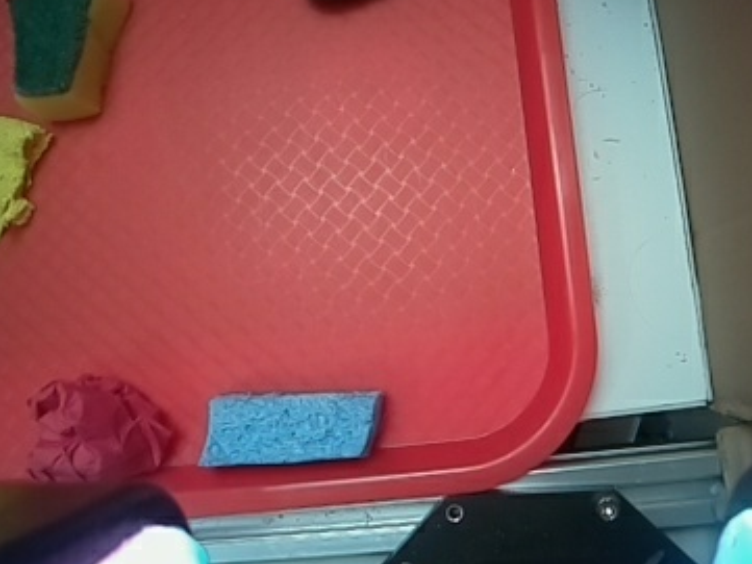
If you stood in front of the camera looking at it, would the blue sponge be on your left? Answer in JSON. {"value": "no"}
Which half of the picture (left or right) would you mask so that the blue sponge stays visible? Answer in JSON. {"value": "right"}
